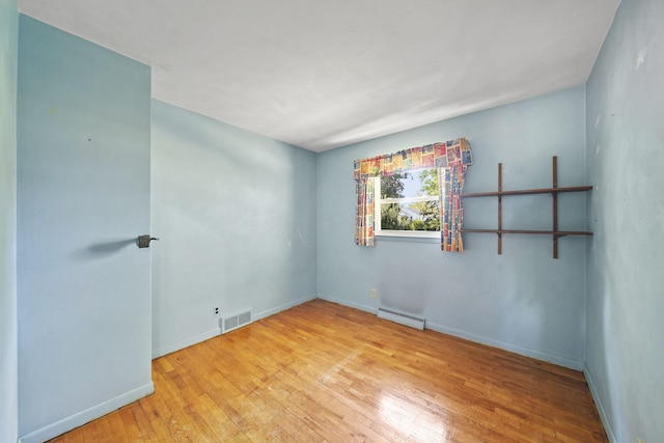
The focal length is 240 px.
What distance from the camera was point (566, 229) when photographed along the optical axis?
6.75 ft

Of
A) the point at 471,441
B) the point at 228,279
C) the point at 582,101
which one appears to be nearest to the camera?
the point at 471,441

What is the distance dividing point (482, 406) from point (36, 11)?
361 cm

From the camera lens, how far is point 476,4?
1257mm

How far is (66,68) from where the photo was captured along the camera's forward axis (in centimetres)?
149

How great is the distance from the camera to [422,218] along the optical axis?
118 inches

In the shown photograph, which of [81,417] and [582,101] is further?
[582,101]

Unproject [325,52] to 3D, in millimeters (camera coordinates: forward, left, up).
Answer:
(1619, 45, 1138)

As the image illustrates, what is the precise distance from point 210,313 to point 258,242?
98cm

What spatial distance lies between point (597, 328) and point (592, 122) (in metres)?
1.50

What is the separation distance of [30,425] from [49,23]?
2.32 metres

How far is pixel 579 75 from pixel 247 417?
3.46 m

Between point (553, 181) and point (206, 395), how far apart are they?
10.8 feet

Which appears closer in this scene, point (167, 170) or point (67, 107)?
point (67, 107)

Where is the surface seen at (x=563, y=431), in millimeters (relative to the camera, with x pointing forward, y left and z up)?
(1452, -1399, -1264)

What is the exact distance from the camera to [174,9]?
4.25 ft

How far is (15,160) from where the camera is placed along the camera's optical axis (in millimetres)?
1279

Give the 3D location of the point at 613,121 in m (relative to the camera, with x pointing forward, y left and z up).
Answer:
(1.41, -1.65, 0.58)

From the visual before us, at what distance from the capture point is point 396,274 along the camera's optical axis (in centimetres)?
309

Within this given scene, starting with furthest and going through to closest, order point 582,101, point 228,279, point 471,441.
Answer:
1. point 228,279
2. point 582,101
3. point 471,441

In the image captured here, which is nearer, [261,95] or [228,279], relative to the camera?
[261,95]

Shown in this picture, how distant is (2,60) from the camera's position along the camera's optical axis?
0.98 metres

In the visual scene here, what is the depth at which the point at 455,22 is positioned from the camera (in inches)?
53.9
